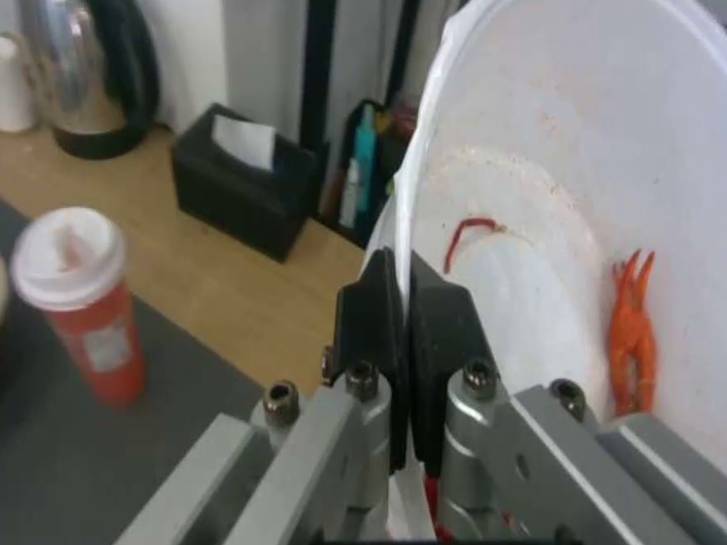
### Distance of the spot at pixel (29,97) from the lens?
Approx. 68.1 cm.

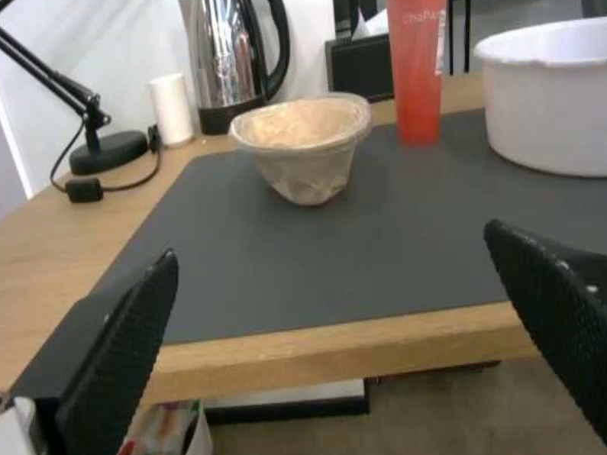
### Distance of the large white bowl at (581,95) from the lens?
Approx. 33.6 cm.

